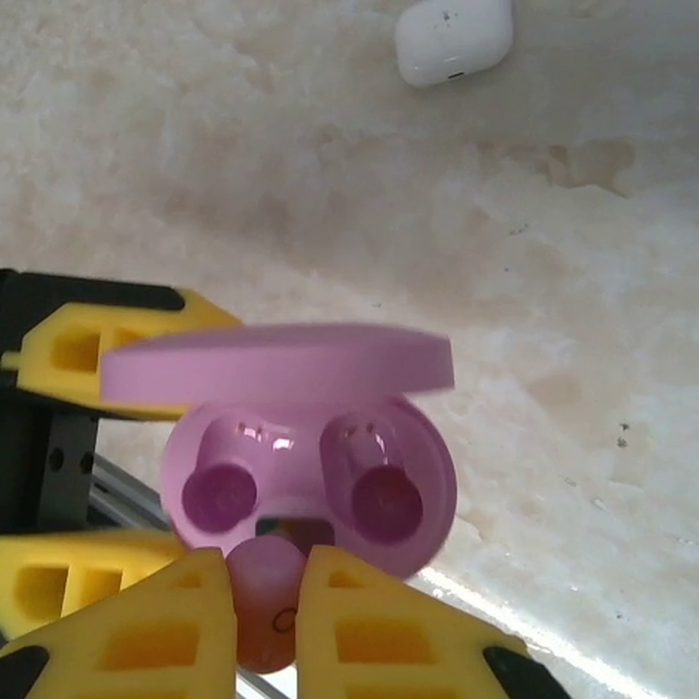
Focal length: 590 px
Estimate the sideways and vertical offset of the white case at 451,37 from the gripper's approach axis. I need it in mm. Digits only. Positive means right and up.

(98, 94)

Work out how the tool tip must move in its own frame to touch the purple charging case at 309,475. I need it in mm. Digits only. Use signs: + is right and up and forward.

(8, 4, 22)

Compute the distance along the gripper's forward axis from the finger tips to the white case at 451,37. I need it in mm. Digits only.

277

